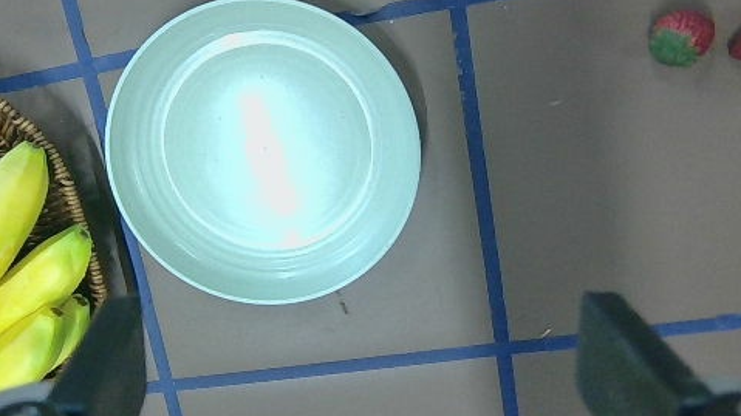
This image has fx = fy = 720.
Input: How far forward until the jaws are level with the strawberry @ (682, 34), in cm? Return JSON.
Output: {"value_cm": 25.7}
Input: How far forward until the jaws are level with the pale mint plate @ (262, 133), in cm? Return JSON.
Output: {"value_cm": 30.1}
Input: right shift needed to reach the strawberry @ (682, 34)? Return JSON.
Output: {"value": true}
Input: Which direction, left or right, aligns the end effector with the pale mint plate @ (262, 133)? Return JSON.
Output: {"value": "left"}
